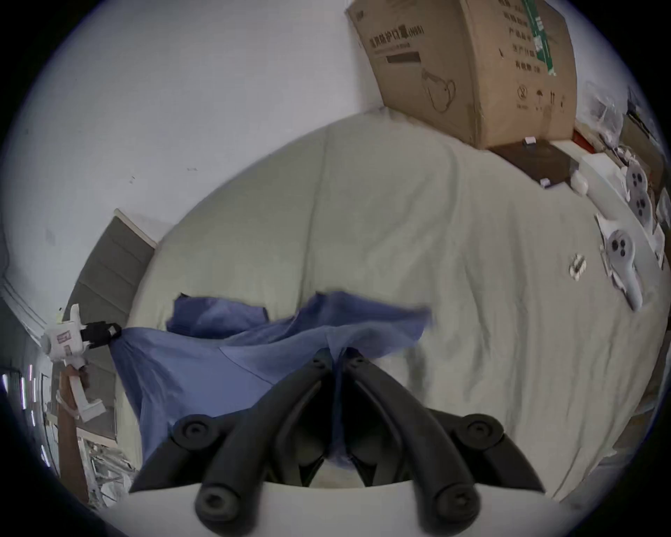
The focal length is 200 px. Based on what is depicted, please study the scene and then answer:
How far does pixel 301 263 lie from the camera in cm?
30.3

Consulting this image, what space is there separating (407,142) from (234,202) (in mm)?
543

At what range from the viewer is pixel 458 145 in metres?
0.336

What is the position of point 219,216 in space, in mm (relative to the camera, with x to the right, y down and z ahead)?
(-379, -173, 567)

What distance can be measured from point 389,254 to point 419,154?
0.889 ft

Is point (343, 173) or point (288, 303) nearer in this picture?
point (288, 303)

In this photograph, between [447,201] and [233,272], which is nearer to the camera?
[447,201]

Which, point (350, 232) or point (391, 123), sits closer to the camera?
point (350, 232)

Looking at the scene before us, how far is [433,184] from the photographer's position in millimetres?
293

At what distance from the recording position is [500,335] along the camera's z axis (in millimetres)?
150

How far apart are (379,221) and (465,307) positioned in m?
0.174

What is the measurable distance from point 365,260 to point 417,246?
7.2cm

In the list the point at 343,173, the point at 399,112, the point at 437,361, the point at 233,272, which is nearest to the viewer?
the point at 437,361

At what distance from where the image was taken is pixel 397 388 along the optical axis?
2.68 inches

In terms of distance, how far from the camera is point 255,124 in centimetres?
65.5

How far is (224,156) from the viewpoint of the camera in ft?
2.374

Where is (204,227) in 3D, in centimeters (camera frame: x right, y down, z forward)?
(-44.9, -14.2, 57.9)

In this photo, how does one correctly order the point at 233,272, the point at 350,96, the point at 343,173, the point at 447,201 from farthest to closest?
the point at 350,96
the point at 343,173
the point at 233,272
the point at 447,201

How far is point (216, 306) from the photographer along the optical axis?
1.042ft

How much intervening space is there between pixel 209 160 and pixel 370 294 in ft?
3.140

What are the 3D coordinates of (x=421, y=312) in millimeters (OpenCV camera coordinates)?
(94, 47, 199)

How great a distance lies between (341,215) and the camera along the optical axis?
328 mm

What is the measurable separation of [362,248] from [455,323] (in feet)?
0.513
